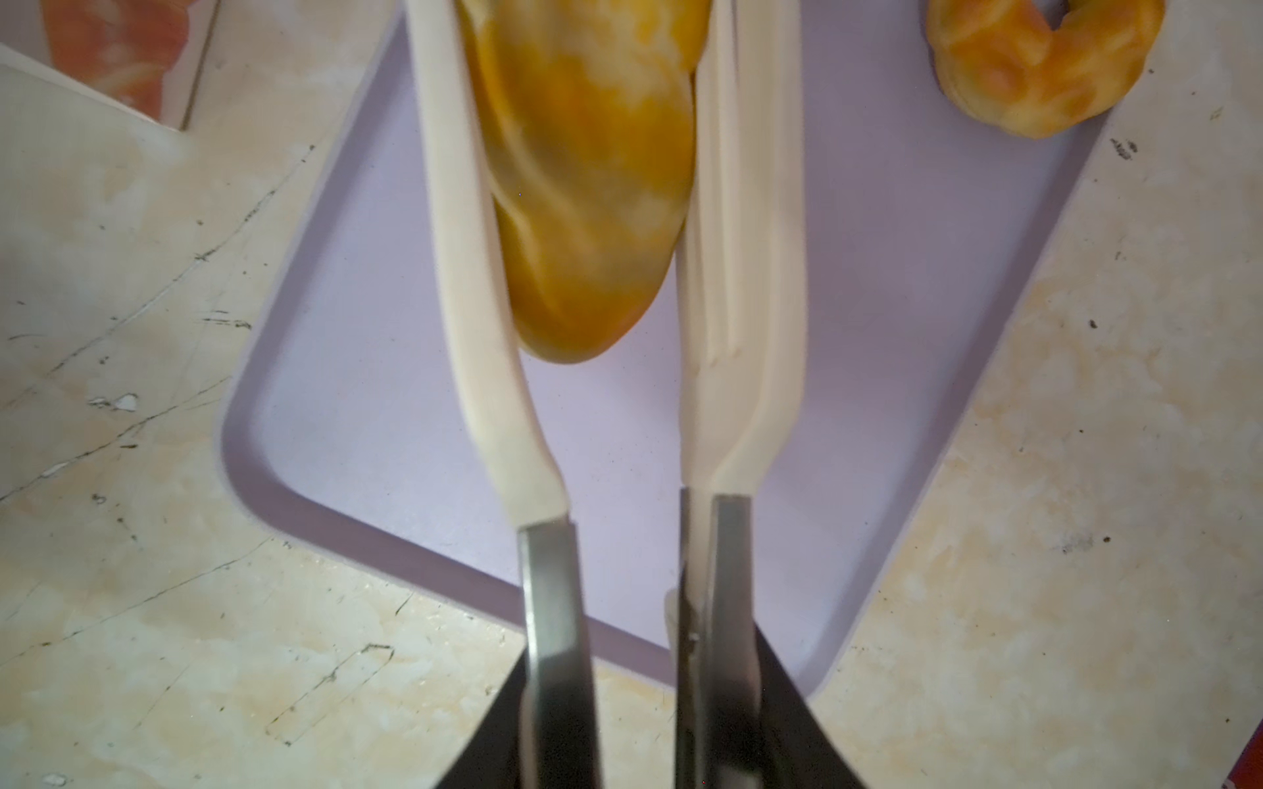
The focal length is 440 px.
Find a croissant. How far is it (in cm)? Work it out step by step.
Position in the image: (1028, 77)
Opposite edges: (935, 69), (1143, 69)
Apparent span = 1143 - 935 = 208 px
Real span ≈ 8.3 cm
Distance = focal length · real span / apparent span = 440 · 8.3 / 208 = 17.6 cm
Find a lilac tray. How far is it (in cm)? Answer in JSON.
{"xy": [936, 198], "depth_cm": 19.8}
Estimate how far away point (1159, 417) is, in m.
0.238
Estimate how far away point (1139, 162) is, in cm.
21.8
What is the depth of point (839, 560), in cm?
21.0
